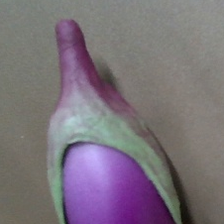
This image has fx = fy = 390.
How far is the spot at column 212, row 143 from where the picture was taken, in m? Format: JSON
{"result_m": 0.133}
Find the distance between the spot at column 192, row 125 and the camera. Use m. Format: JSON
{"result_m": 0.135}
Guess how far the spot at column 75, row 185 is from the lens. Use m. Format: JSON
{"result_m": 0.106}
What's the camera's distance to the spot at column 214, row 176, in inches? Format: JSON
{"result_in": 5.2}
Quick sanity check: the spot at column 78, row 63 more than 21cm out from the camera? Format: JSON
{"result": false}
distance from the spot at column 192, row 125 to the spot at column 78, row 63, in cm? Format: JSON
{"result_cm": 4.6}
